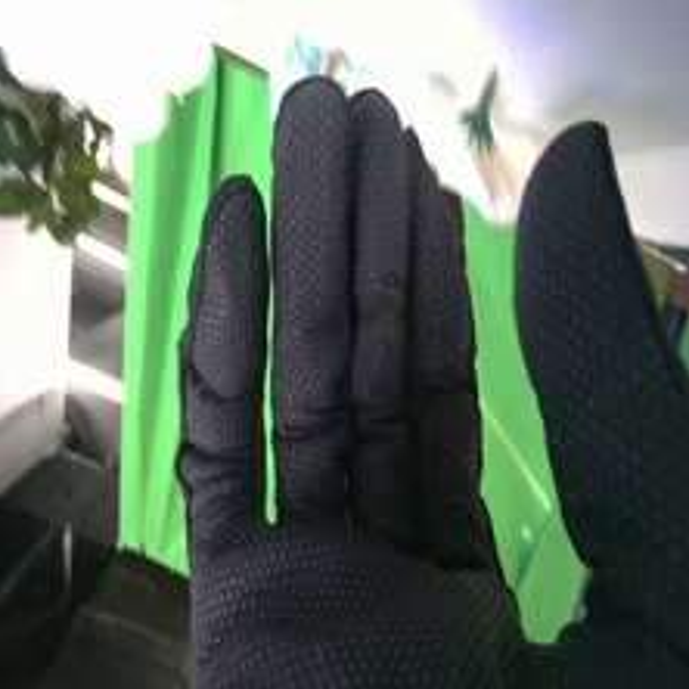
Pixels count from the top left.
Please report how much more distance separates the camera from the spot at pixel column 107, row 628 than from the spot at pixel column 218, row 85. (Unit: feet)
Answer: 3.9 ft
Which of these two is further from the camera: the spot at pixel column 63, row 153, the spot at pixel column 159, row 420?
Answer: The spot at pixel column 63, row 153
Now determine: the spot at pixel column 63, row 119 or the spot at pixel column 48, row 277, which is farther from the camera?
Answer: The spot at pixel column 48, row 277
